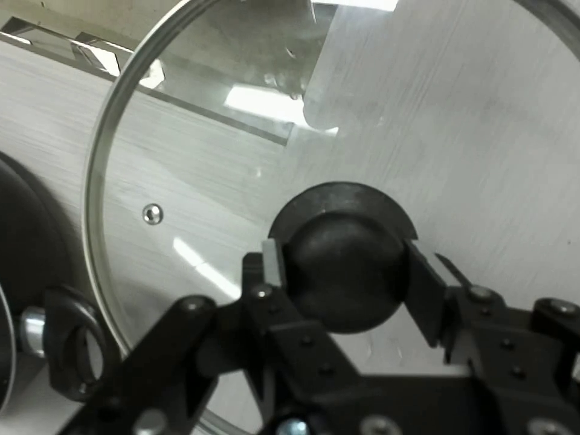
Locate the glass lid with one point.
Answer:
[505, 182]

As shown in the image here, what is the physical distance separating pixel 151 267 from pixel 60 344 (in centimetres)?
10.9

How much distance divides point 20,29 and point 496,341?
1.234 feet

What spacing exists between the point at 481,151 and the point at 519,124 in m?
0.03

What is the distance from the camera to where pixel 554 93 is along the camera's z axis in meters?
0.33

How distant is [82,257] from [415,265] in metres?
0.32

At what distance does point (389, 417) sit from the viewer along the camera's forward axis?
77 millimetres

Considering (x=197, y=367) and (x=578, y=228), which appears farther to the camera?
(x=578, y=228)

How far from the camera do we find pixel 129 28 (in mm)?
324

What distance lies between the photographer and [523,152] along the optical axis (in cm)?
33.9

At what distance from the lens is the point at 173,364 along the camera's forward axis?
9.6 centimetres

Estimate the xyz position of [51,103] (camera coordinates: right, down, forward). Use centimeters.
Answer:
(-18.8, -9.0, 33.9)

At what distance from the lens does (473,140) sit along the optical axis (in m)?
0.34

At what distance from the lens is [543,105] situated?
33.3 cm

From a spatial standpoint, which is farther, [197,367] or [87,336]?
[87,336]

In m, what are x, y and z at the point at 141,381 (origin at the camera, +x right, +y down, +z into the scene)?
(-0.031, 0.034, 0.090)

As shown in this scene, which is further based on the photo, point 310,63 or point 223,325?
point 310,63

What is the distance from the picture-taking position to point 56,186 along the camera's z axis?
1.179 ft
